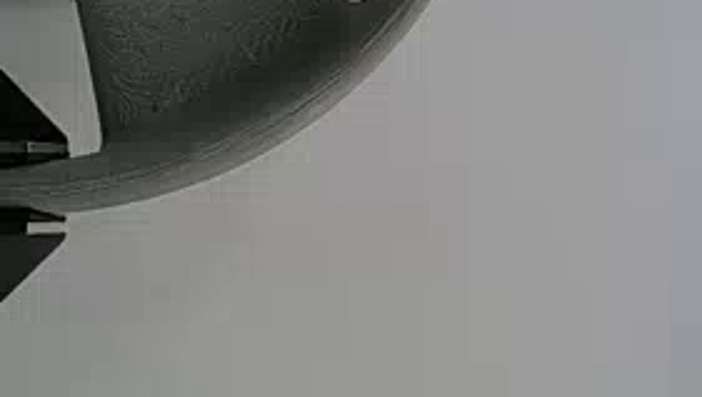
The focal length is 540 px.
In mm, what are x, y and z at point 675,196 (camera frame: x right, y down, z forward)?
(193, -2, 349)

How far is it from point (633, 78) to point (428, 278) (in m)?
0.18

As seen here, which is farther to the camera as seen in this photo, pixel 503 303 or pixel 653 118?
pixel 653 118

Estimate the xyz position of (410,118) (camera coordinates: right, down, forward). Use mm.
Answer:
(33, -46, 314)

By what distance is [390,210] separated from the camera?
30.9cm

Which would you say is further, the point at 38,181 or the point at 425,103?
the point at 425,103

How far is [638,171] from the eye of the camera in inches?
13.57

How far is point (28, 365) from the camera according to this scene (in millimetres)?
262

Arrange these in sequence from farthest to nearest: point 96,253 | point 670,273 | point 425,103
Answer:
point 670,273, point 425,103, point 96,253

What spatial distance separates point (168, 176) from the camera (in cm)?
13.0

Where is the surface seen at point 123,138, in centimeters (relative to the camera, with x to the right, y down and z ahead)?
(-6.4, -1.7, 14.6)

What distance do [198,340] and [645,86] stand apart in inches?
11.96

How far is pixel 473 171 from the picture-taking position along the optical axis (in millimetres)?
321

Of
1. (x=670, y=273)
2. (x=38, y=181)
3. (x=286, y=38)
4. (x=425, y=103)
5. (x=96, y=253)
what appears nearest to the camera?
(x=38, y=181)

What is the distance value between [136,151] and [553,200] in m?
0.26

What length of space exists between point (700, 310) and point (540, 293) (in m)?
0.10

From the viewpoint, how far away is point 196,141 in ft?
0.45

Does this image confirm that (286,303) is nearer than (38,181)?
No

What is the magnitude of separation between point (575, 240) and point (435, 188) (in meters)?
0.09

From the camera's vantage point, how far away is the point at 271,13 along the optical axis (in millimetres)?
158

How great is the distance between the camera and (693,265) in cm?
35.0

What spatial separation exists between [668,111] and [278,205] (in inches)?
9.64

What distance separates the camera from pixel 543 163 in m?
0.33
